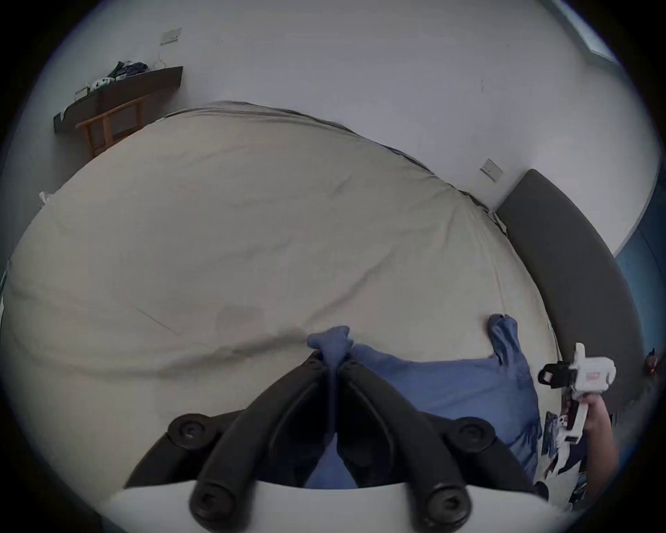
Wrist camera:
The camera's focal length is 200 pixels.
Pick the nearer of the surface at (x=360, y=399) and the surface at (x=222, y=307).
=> The surface at (x=360, y=399) is nearer.
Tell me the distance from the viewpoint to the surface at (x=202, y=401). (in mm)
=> It's roughly 130 mm from the lens.
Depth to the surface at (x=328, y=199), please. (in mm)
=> Roughly 393 mm from the viewpoint.
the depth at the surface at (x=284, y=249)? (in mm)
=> The camera is 277 mm from the surface at (x=284, y=249).
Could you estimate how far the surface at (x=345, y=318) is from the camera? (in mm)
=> That's 244 mm.
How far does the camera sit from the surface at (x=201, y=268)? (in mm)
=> Depth: 212 mm.
